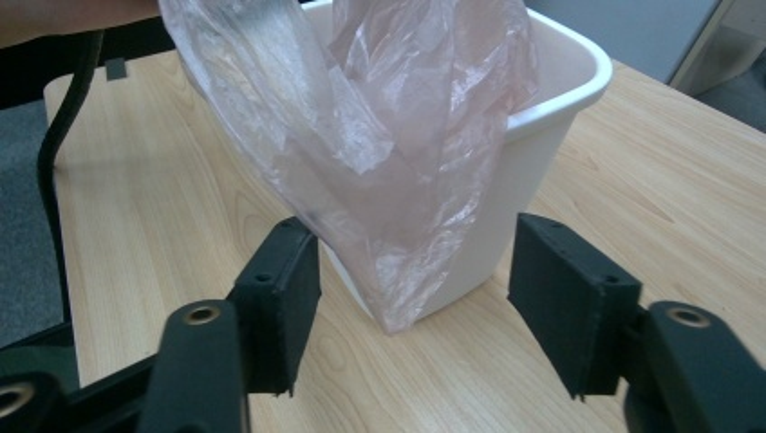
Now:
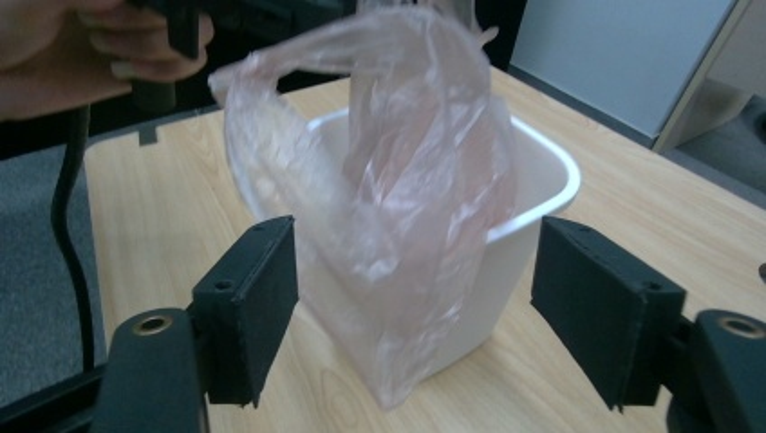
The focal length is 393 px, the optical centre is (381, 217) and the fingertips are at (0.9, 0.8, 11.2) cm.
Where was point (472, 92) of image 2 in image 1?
out of view
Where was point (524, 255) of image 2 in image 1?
[547, 154]
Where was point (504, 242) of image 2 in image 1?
[525, 134]
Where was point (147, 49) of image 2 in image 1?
out of view
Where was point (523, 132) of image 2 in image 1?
[537, 20]
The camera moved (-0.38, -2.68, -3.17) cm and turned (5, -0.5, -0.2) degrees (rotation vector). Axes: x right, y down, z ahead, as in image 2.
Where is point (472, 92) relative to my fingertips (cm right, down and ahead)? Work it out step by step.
Same point in image 1: out of view, so can't triangulate
Depth by eye ≈ 15.8 cm
Right of the camera = (x - centre x) * depth / focal length = (472 - 381) * 15.8 / 393 = 3.7 cm
Down from the camera = (y - centre y) * depth / focal length = (92 - 217) * 15.8 / 393 = -5.0 cm
Offset = (right, down, depth) - fingertips = (3.7, -5.0, 15.8) - (0.9, 0.8, 11.2) = (2.8, -5.8, 4.6) cm
If I closed now, would that point be between the fingertips? no
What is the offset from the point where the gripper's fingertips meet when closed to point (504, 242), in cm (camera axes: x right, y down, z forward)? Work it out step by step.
Same point in image 1: (525, 134)
Lens distortion: small
Corrected for the turn = (525, 134) rotated by (-5, 0.5, 0.2) degrees = (527, 170)
Parallax in y = 170 - 242 = -72 px
Pixels from centre = 170 - 217 = -47 px
Depth = (focal length * move down - pixels from centre * move ahead) / parallax = (393 * (-2.68) - (-47) * (-3.17)) / (-72) = (-1053.24 - 148.99) / (-72) = -1202.23 / (-72) = 16.7 cm
Right of the camera = (x - centre x) * depth / focal length = (504 - 381) * 16.7 / 393 = 5.2 cm
Down from the camera = (y - centre y) * depth / focal length = (242 - 217) * 16.7 / 393 = 1.1 cm
Offset = (right, down, depth) - fingertips = (5.2, 1.1, 16.7) - (0.9, 0.8, 11.2) = (4.3, 0.3, 5.5) cm
If I closed now, would that point be between the fingertips? no
